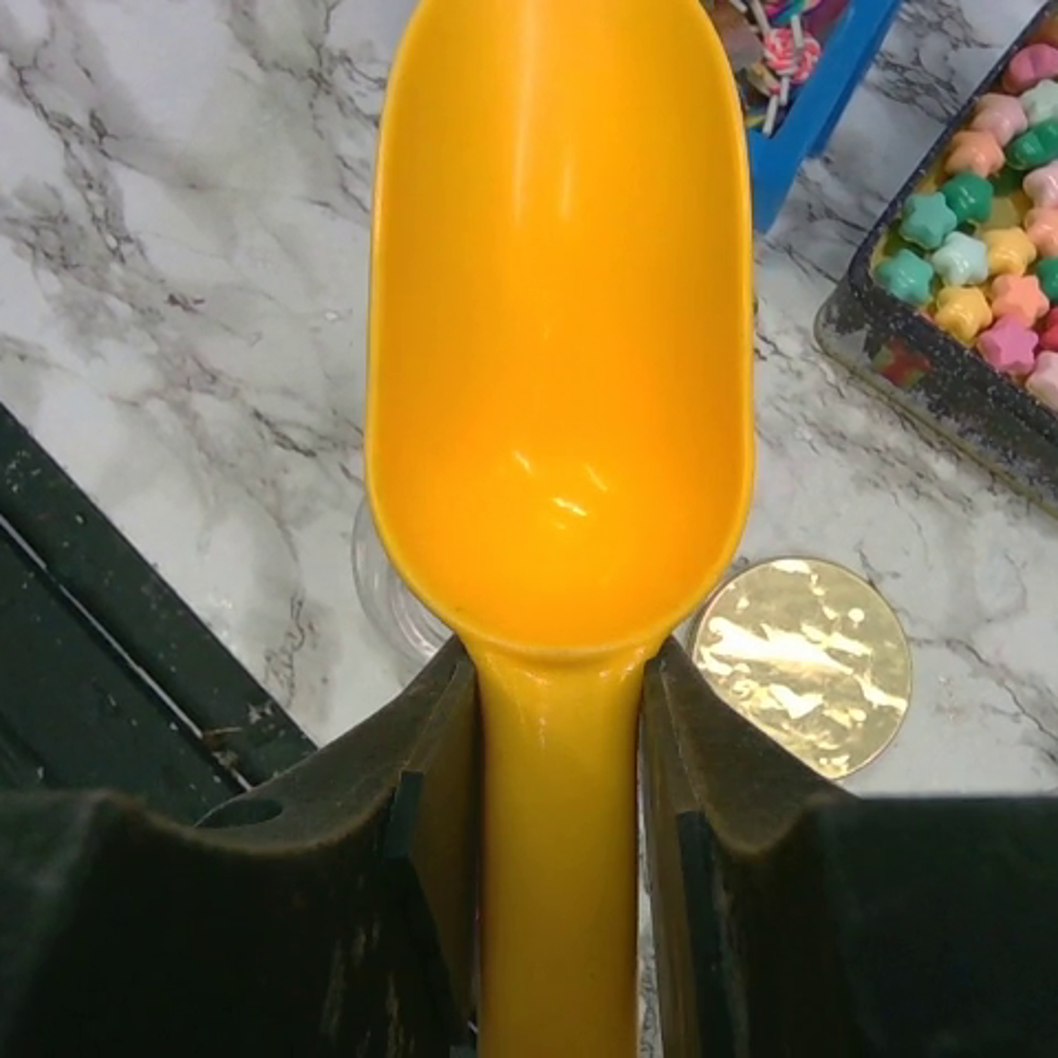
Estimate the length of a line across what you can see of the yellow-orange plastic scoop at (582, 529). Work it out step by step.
True span ≈ 5.2 cm
Edge pixels: (380, 529), (739, 529)
Apparent span = 739 − 380 = 359 px
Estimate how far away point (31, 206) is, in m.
0.345
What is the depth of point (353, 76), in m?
0.366
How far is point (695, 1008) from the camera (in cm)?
6.5
